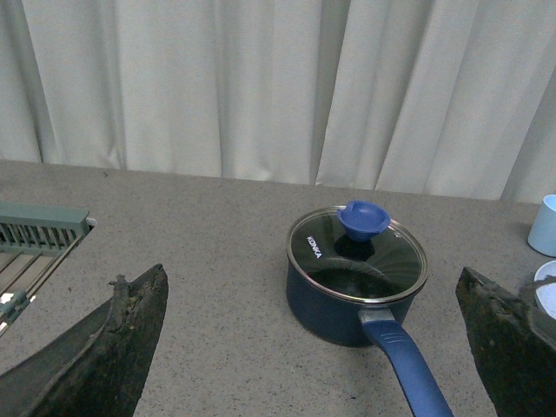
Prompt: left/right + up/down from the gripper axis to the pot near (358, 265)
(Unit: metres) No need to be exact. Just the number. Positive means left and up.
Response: (-0.08, -0.18)

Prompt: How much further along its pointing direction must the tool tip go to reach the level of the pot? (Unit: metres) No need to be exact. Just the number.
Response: 0.23

